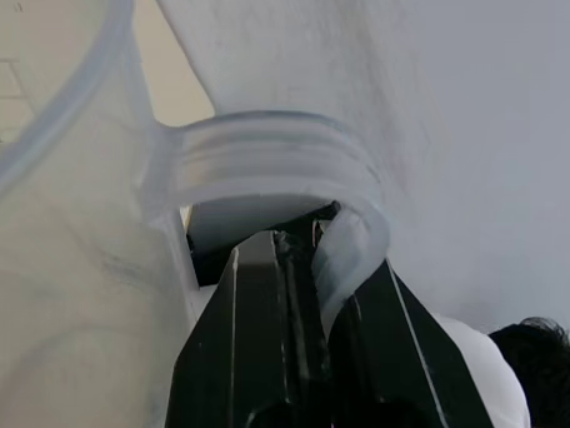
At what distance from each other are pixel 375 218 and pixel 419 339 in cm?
1.8

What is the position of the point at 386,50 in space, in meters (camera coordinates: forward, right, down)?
(0.630, 0.131, -0.210)

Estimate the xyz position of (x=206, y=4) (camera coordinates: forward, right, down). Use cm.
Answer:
(59.4, -9.7, -26.0)

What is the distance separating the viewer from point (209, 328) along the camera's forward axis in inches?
2.46

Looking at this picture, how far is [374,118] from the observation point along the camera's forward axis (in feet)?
2.380

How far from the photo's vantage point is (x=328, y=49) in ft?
2.129

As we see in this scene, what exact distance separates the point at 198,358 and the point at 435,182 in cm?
78.9

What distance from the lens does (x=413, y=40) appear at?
610mm

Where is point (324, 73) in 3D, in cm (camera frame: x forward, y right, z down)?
(67.4, 5.4, -19.4)

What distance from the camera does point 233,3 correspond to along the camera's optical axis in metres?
0.598

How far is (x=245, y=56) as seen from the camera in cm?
65.6

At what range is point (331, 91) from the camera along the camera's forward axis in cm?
69.5

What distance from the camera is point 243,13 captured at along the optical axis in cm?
61.1

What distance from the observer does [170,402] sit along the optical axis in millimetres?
60

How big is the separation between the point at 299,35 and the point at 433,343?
0.623m

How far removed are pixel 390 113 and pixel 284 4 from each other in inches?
8.77

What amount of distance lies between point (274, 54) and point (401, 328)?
0.641 meters
